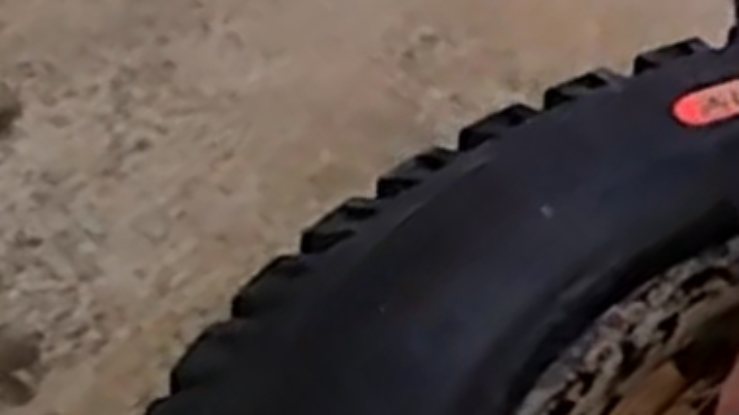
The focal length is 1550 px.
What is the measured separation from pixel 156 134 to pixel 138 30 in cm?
8.4

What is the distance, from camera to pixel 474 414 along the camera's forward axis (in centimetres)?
48.5

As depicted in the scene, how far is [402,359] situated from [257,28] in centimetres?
39.9

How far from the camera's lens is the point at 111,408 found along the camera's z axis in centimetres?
70.1

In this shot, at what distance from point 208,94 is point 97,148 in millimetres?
65

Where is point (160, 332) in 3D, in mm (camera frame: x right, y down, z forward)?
(-96, 58, 722)

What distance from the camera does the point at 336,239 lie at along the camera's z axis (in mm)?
583

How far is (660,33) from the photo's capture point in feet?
2.707

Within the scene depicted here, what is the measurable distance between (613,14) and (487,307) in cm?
36.1

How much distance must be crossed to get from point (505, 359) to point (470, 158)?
0.116 m

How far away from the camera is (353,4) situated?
2.854 feet

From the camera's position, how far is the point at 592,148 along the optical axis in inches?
23.03

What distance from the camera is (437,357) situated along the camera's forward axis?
0.501 meters

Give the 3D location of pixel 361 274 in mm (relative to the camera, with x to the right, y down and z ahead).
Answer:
(-3, 23, 540)

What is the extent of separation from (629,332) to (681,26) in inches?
12.34

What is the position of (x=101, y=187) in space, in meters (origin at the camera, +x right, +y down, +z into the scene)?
(-0.134, -0.010, 0.799)

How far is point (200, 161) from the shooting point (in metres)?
0.804

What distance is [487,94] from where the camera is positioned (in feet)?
2.676
